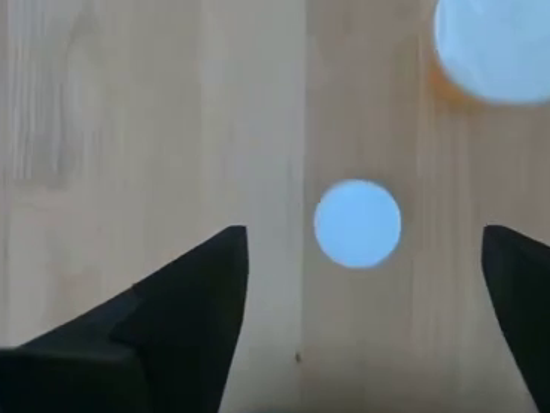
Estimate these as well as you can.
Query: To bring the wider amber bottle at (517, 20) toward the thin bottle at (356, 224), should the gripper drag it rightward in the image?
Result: no
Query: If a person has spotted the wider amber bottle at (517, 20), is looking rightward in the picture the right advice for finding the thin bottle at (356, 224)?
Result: no
